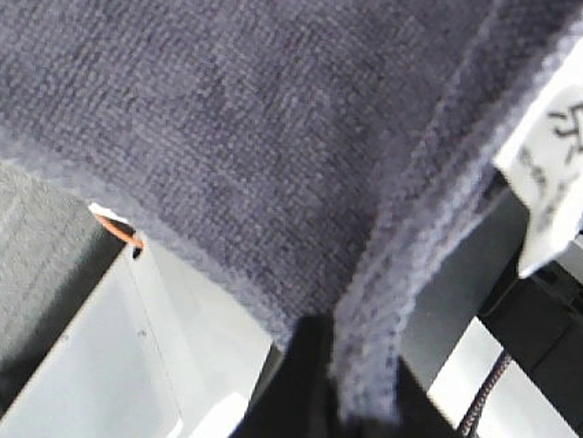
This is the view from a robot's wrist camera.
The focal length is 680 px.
### What's the range from the camera to the spot at pixel 147,306?
0.903 m.

### What's the range from the camera to the spot at pixel 100,240?
1.073 m.

### What's the range from the camera to the spot at pixel 82,338?
1.013 m.

### What's the range from the camera to the spot at pixel 313,400?
0.089 m.

### What's the range from the camera to the spot at pixel 96,256?
1.090 m.

